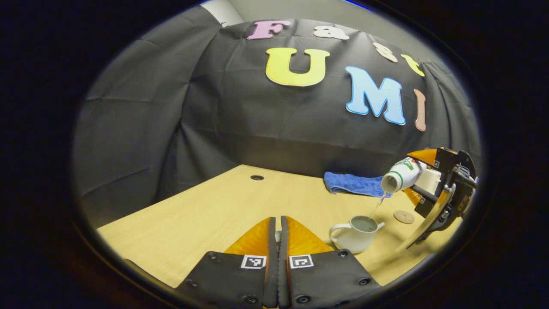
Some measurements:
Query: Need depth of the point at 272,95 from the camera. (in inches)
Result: About 24.7 inches.
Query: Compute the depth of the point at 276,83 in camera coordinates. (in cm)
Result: About 61.2 centimetres.
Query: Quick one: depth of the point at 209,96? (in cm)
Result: About 64.5 centimetres.
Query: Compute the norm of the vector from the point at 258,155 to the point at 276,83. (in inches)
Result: About 17.4 inches.
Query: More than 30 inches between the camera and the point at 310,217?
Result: No.
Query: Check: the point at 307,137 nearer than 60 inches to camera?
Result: Yes.
